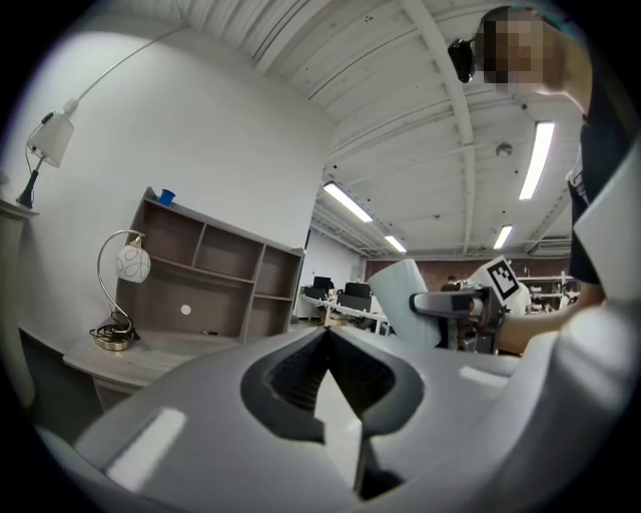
Operator: Depth reading at pixel column 208, row 237, in cm? Number only.
Robot: 67.5
Operator: Farther one, pixel column 181, row 250 or pixel column 263, row 316?
Robot: pixel column 263, row 316
Operator: Is pixel column 297, row 309 nearer to the camera than pixel column 275, row 176, or the other way round?
Robot: pixel column 275, row 176
Operator: Which is closer: pixel column 263, row 207, pixel column 295, row 163?
Robot: pixel column 263, row 207
